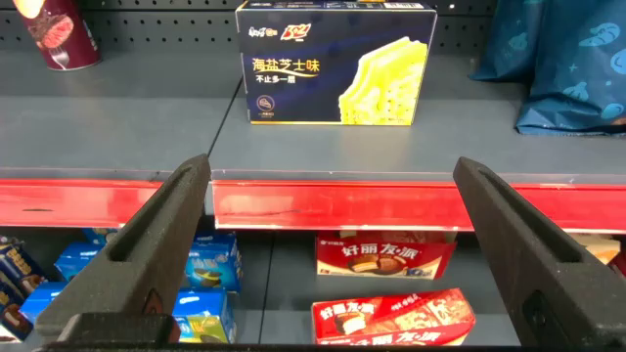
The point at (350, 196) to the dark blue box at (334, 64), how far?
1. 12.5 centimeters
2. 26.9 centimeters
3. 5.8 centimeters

1. 12.5 centimeters

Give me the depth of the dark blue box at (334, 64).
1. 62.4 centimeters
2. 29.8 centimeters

2. 29.8 centimeters

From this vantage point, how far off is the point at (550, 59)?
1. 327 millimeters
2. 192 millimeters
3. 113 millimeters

1. 327 millimeters

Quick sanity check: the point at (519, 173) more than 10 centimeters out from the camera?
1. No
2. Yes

2. Yes

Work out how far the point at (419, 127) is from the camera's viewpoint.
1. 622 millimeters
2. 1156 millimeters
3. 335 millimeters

3. 335 millimeters

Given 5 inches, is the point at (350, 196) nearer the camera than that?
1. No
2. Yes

1. No

